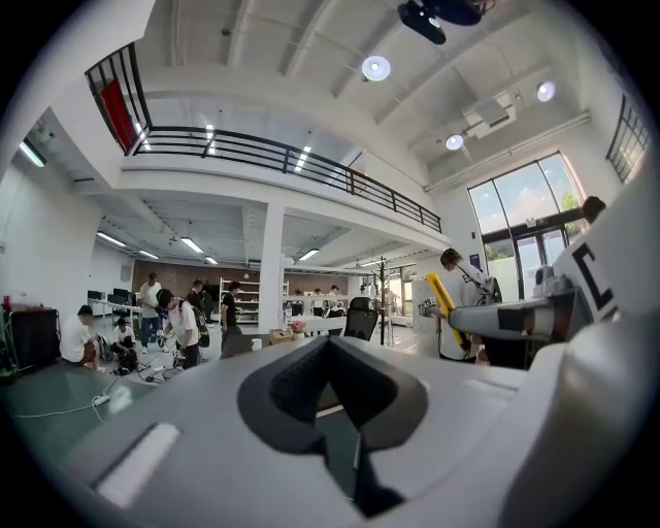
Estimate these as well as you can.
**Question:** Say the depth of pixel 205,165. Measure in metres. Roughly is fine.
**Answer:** 1.4 m

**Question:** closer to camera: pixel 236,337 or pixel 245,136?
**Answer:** pixel 236,337

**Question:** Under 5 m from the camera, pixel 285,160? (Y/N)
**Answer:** Y

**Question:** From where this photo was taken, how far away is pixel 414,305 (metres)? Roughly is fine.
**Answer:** 4.8 m

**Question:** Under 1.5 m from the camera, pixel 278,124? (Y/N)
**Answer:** N

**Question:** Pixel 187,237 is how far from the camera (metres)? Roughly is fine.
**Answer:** 2.4 m

